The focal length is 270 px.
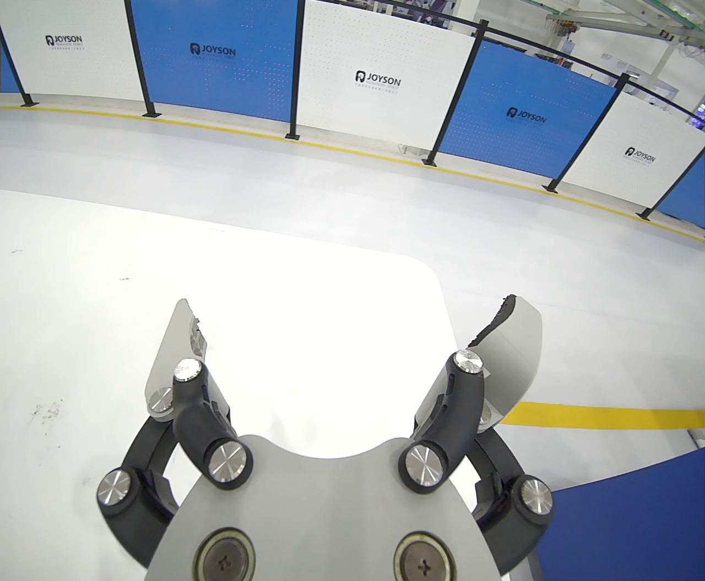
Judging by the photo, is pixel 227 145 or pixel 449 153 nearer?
pixel 227 145

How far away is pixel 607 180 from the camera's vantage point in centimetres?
269.6

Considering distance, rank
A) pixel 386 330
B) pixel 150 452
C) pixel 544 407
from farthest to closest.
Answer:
1. pixel 544 407
2. pixel 386 330
3. pixel 150 452

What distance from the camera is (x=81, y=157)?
1617 mm

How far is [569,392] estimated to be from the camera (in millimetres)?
1131

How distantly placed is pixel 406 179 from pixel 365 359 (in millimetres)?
2199

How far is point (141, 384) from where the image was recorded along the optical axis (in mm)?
250

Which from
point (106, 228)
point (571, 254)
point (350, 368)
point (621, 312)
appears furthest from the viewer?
point (571, 254)

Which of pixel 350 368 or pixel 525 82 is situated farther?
pixel 525 82

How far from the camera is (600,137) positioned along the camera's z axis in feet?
7.958

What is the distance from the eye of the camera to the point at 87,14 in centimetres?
165.0

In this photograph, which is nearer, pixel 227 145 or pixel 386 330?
pixel 386 330

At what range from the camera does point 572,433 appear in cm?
101.4

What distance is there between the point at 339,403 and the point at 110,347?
248 millimetres

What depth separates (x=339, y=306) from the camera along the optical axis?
356 mm

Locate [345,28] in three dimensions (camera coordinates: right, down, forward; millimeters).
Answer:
(33, -1816, 1885)

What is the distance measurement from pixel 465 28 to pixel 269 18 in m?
1.515

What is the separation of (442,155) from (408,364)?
2.704 metres

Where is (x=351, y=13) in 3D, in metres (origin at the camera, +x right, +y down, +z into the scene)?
(0.077, -1.889, 1.832)

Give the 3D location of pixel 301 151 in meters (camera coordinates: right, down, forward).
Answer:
(-0.339, -1.029, 2.212)

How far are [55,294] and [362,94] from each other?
96.33 inches

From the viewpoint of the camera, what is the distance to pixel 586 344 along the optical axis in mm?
1343

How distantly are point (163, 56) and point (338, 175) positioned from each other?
157.7 centimetres
